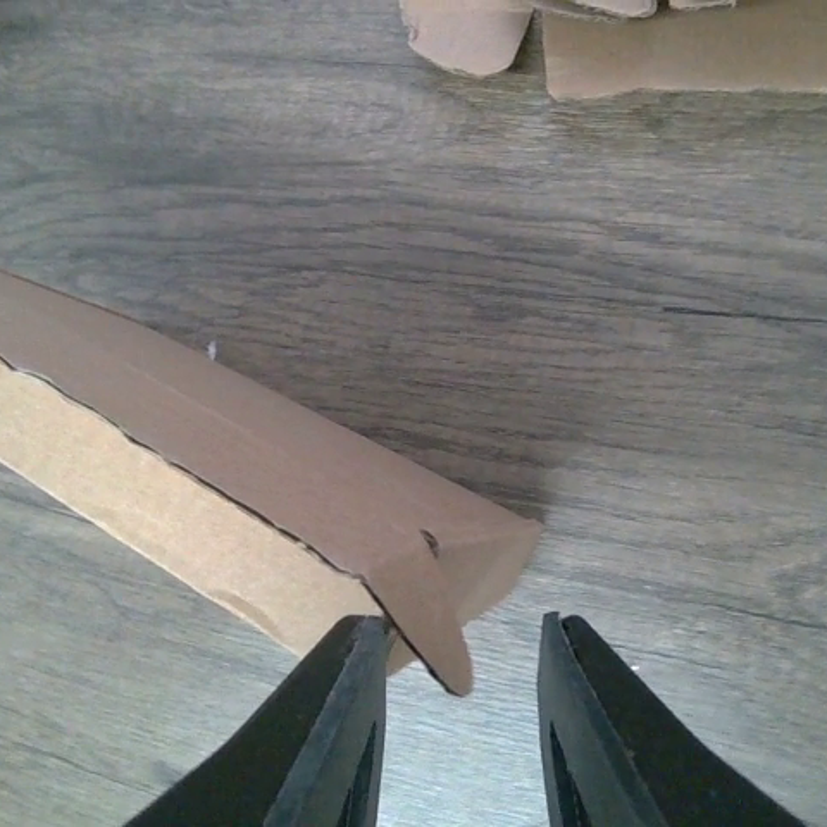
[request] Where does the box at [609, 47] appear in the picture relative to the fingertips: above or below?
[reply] Above.
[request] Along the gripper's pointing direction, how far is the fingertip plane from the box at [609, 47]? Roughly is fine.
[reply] Roughly 22 cm.
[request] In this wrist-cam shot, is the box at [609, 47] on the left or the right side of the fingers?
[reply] Right.
